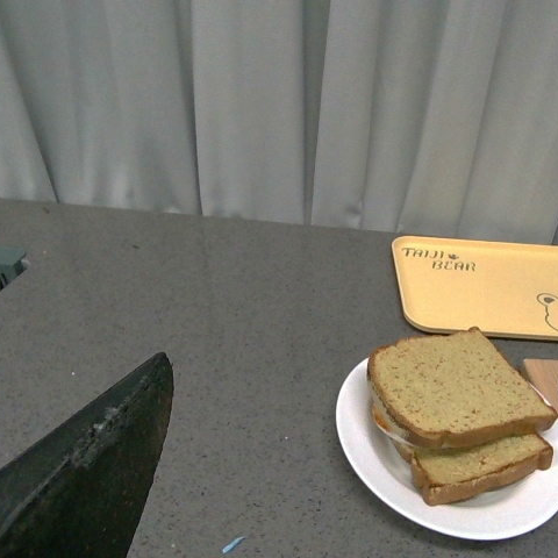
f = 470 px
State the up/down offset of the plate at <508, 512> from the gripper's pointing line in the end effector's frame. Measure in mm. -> 251 millimeters down.
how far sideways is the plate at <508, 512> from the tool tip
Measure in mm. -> 130 millimeters right.
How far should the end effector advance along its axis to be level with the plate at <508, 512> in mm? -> Roughly 134 millimeters.
